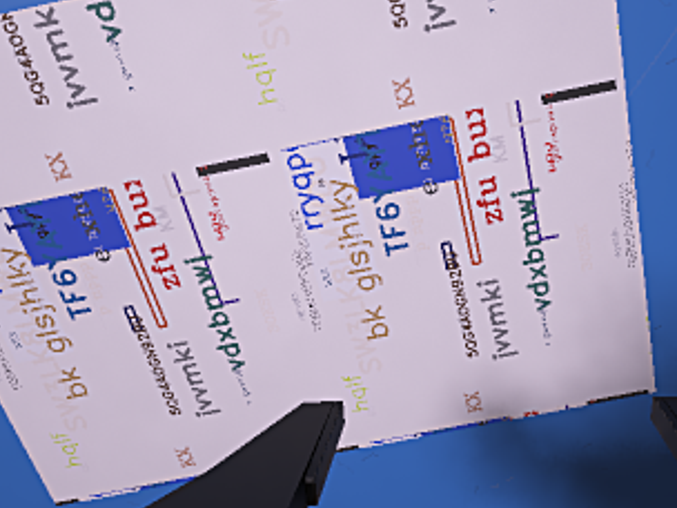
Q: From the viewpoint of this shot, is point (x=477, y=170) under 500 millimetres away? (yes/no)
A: Yes
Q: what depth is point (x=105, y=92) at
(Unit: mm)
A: 234 millimetres
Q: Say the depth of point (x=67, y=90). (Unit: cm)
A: 24 centimetres
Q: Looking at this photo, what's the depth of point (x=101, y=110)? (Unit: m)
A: 0.24 metres
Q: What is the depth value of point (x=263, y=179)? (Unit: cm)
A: 23 centimetres
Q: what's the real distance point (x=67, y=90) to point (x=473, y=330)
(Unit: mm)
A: 186 millimetres
